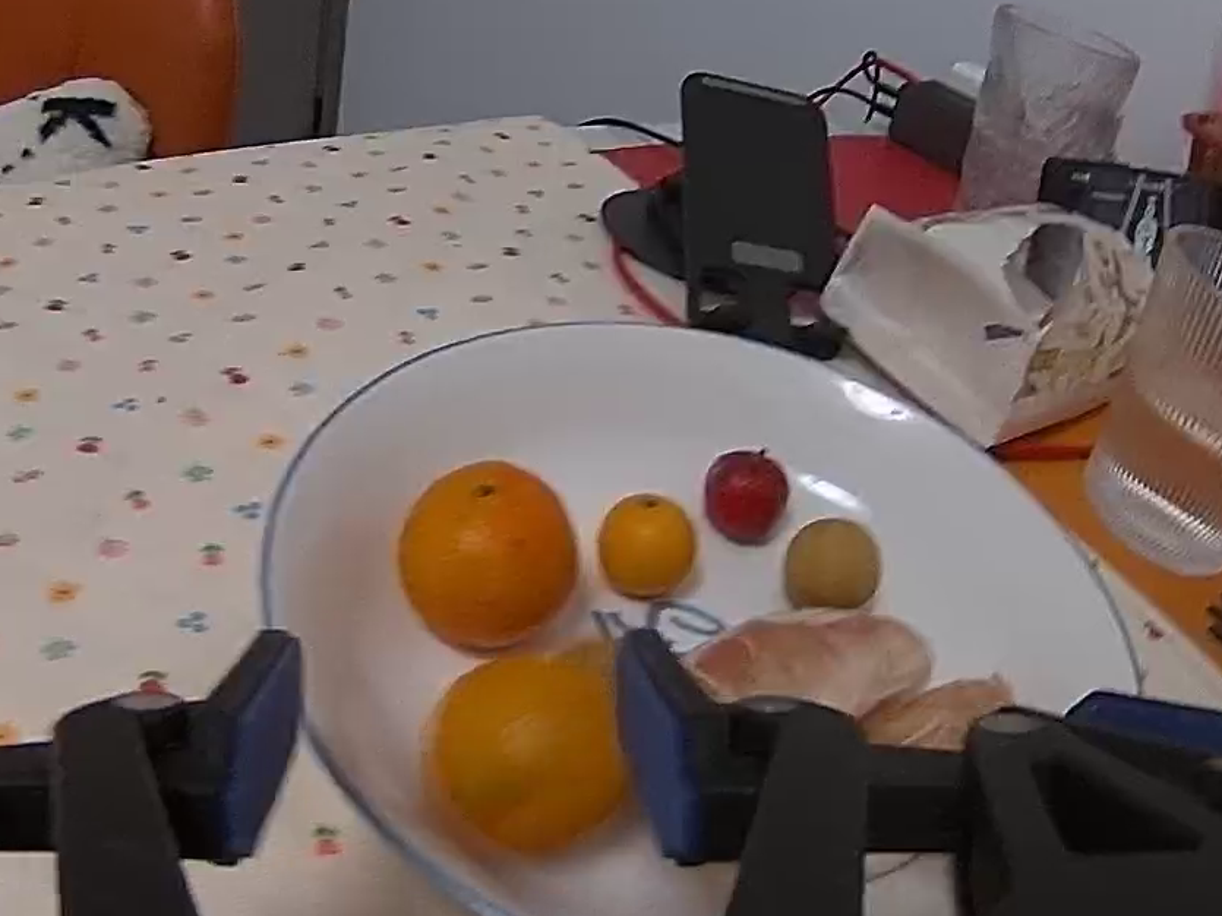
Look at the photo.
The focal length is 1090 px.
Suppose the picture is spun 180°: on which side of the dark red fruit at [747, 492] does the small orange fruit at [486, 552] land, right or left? right
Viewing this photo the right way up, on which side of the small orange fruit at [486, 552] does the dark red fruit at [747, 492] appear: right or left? right
